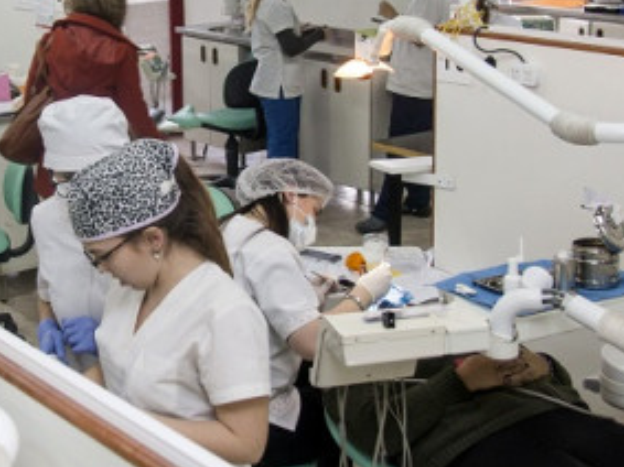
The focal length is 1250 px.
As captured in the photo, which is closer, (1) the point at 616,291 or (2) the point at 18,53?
(1) the point at 616,291

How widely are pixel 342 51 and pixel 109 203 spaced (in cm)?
433

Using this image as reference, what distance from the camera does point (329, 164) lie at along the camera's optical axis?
20.6ft

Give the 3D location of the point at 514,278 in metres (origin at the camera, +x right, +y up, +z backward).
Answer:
(0.43, -0.10, -2.79)

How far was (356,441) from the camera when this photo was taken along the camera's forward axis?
262 cm

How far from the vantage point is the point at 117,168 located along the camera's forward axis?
2028mm

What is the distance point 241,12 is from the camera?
6.79 m

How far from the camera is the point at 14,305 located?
5.01m

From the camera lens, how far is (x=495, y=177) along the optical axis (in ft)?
11.5

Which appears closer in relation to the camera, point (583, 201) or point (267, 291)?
point (267, 291)

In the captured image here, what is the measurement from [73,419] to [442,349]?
1.16 metres

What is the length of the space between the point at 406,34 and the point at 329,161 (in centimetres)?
339

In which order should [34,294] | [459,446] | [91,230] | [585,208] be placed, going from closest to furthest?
1. [91,230]
2. [459,446]
3. [585,208]
4. [34,294]

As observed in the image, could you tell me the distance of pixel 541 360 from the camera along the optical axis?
2.79 meters

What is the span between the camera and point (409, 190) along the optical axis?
6.21 m

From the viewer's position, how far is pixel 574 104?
128 inches

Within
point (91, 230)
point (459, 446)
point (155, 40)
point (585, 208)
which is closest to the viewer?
point (91, 230)

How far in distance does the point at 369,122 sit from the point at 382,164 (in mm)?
2275

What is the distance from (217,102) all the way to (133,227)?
486 cm

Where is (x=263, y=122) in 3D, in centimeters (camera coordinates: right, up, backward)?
(-24, 55, -617)

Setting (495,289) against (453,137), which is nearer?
(495,289)

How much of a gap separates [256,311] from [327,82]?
4.14 m

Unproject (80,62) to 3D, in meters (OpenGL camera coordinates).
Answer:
(-0.72, 0.53, -3.85)
